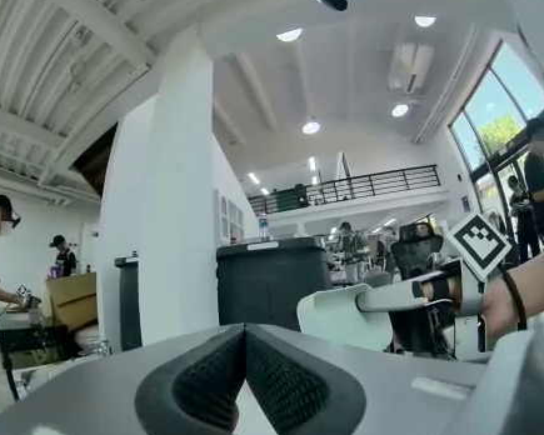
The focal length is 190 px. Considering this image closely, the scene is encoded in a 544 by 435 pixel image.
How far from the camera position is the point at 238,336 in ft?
0.294

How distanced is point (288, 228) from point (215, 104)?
482.0cm

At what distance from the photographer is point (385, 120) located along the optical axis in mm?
5984

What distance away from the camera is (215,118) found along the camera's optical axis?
5943mm

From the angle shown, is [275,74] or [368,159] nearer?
[275,74]

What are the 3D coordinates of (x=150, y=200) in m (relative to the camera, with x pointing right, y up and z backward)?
(-0.468, 0.073, -0.642)

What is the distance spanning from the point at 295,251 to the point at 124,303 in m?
1.052

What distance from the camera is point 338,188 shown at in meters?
6.551

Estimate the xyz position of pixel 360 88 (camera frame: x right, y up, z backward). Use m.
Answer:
(2.812, 3.979, -5.095)

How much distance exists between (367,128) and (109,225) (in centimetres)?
789.6

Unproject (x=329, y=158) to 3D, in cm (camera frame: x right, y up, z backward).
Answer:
(209.3, 214.6, -669.3)

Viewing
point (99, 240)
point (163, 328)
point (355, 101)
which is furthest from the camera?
point (355, 101)

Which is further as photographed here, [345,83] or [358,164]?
[358,164]

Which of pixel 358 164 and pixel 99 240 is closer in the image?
pixel 99 240

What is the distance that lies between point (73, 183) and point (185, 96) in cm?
301.4

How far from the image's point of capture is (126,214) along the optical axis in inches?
47.65

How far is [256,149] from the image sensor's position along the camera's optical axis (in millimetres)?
6793

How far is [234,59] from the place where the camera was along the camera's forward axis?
4361 mm

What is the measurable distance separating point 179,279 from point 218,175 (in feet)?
7.158

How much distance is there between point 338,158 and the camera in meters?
6.695

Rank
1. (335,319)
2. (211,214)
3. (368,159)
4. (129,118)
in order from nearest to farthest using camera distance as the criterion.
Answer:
(335,319)
(211,214)
(129,118)
(368,159)

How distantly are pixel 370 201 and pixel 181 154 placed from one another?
21.105ft

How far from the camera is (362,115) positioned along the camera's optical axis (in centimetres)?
614.0
